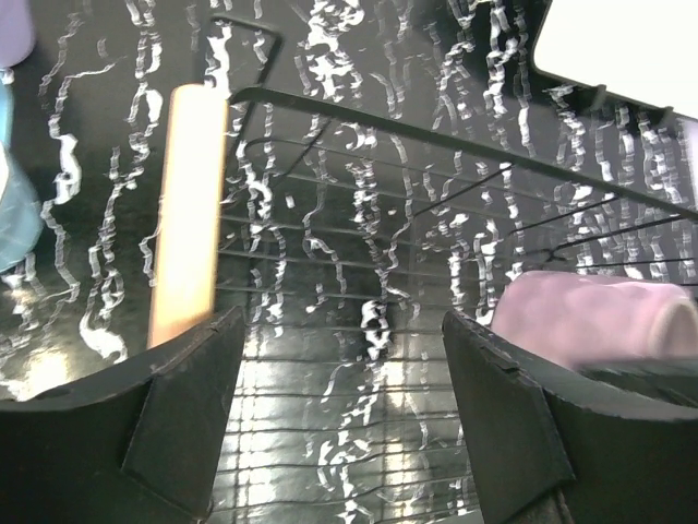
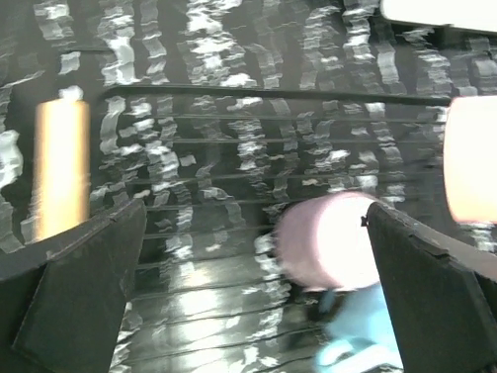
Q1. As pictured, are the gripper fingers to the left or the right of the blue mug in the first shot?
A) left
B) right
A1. B)

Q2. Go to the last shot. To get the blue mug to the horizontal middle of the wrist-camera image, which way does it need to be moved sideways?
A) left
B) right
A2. A)

